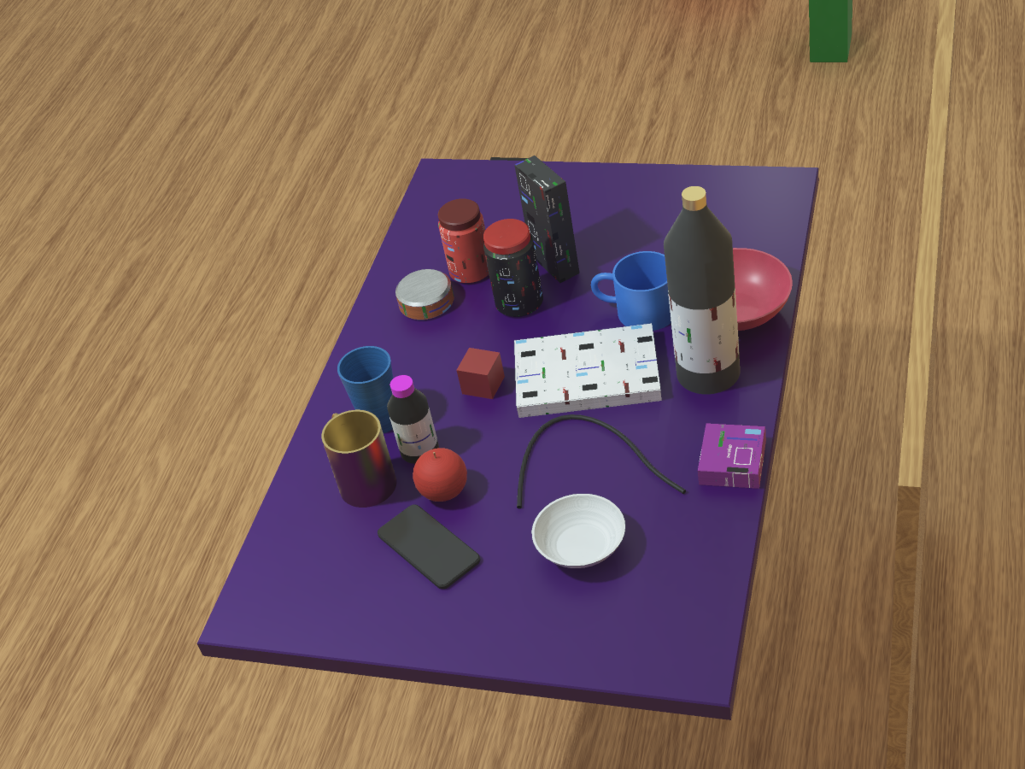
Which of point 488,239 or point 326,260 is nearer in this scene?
point 488,239

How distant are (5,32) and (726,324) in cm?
371.6

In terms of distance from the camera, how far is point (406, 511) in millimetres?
1997

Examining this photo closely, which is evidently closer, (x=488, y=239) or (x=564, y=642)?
(x=564, y=642)

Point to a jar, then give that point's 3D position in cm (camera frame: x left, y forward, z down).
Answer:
(512, 267), at (-0.1, 218.3, -16.8)

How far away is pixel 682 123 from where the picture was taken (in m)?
4.051

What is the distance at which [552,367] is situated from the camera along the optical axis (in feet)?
6.999

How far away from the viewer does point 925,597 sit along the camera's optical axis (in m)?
2.841

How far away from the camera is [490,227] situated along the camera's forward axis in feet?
7.210

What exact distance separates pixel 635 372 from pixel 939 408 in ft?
4.263

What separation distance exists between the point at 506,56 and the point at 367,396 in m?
2.561

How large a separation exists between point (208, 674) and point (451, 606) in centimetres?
123.0

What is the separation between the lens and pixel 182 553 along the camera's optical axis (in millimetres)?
3201

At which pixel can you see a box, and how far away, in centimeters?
[732,455], 195.5 centimeters

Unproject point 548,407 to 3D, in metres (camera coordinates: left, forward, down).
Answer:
(-0.050, 2.091, 0.032)

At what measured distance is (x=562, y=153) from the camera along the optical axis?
13.235ft

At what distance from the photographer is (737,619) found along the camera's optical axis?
1.804 meters

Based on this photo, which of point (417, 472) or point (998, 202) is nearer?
point (417, 472)

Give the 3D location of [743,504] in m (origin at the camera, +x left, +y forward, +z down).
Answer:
(-0.294, 1.931, 0.153)
